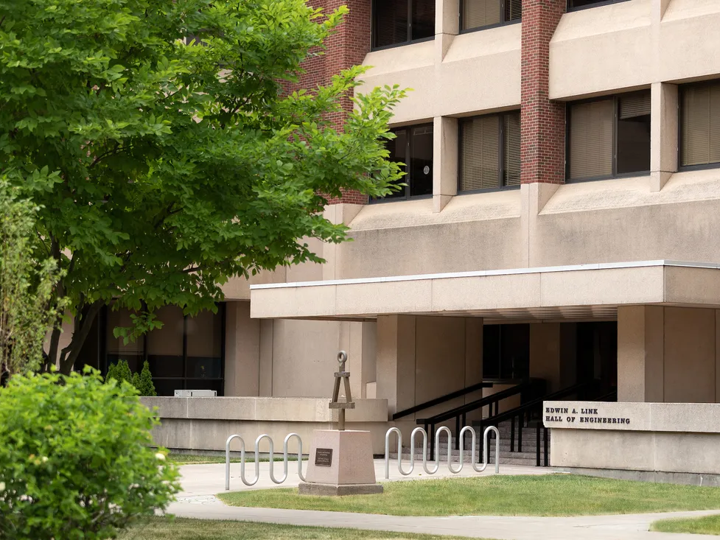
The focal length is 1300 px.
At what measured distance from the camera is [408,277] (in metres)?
28.1

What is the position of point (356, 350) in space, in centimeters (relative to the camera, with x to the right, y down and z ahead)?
(-10, 217, 3525)

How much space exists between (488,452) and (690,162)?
7741 mm

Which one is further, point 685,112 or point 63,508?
point 685,112

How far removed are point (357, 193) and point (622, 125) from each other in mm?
7934

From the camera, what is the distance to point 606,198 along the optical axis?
29.3 meters

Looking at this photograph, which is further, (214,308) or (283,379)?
(283,379)

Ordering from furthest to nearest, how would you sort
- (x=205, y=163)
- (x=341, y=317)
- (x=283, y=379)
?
(x=283, y=379) → (x=341, y=317) → (x=205, y=163)

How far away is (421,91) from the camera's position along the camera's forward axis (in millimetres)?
33620

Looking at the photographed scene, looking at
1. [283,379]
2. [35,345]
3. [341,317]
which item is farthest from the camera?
[283,379]

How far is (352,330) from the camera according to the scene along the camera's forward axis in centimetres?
3534

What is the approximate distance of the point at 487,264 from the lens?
103 ft

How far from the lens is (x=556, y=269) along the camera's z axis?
996 inches

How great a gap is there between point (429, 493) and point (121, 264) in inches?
273

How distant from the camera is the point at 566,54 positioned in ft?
100

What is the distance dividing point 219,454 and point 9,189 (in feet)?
58.2

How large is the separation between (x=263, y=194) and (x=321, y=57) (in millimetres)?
21858

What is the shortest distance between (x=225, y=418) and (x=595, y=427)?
9.87 meters

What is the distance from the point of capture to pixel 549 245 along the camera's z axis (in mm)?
30112

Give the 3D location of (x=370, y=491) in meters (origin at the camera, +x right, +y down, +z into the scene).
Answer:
(0.16, 3.39, 19.87)

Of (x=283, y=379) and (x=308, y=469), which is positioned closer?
(x=308, y=469)

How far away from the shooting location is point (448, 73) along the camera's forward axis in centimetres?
3302

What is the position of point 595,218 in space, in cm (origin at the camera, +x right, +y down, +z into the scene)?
(527, -116, 2917)
